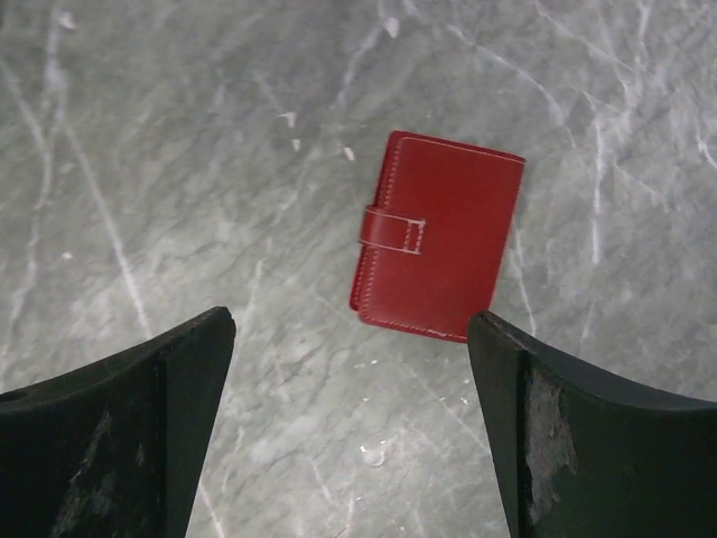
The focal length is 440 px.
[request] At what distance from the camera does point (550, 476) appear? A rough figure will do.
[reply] Approx. 8 centimeters
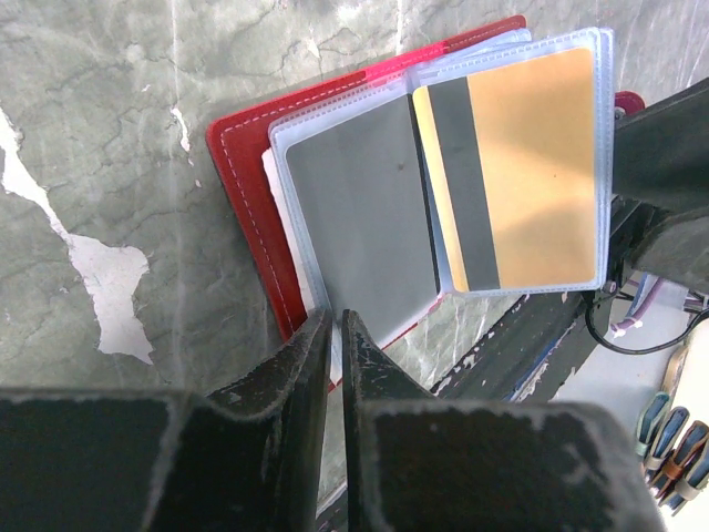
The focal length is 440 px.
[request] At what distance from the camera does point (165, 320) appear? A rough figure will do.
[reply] Approx. 12 centimeters
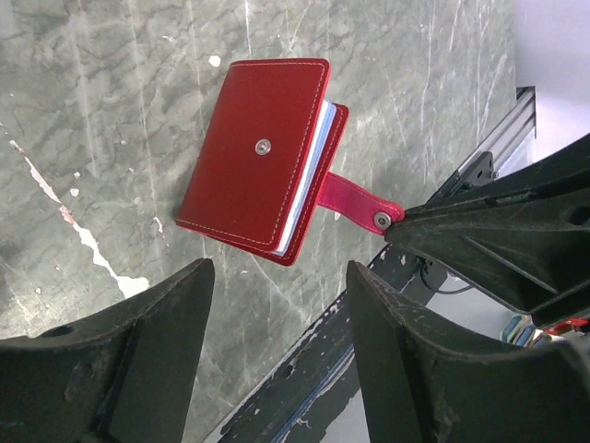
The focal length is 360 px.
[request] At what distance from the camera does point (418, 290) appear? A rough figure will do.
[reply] Approx. 43 centimeters
